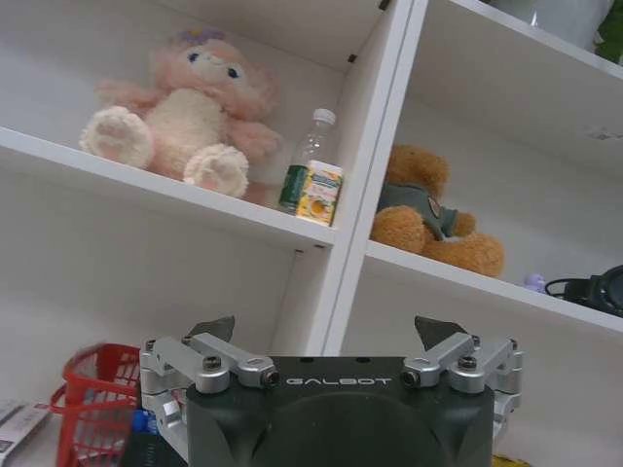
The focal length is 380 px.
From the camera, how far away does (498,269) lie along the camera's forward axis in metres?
0.510

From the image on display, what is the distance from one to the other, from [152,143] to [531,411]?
810 millimetres

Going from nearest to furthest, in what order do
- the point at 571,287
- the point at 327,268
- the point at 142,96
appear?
the point at 327,268 → the point at 142,96 → the point at 571,287

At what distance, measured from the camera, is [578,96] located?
58.9 cm

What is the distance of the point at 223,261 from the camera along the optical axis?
63.4 centimetres

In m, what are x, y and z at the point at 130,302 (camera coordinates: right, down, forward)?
(-0.277, 0.104, 0.600)

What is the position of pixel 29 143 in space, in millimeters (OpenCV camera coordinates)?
(-271, -91, 370)

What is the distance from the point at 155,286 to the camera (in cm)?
61.0

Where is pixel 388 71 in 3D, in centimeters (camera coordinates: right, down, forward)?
(9.9, -20.0, 45.8)

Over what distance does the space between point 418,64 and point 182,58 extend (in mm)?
367

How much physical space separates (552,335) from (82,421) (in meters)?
0.805

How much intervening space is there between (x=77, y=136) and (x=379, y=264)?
0.506 metres

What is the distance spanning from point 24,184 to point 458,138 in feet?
2.468

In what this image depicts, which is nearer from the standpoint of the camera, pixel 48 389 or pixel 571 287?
pixel 48 389

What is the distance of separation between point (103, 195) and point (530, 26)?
0.648m

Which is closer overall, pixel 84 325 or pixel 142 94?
pixel 142 94

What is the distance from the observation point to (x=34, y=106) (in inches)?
23.16

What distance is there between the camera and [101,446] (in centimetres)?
42.4

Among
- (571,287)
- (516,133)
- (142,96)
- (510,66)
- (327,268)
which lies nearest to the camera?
(327,268)

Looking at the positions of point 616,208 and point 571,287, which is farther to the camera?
point 616,208

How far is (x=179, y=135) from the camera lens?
487 mm

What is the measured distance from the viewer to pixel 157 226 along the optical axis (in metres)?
0.615

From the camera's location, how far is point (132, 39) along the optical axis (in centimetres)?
62.5
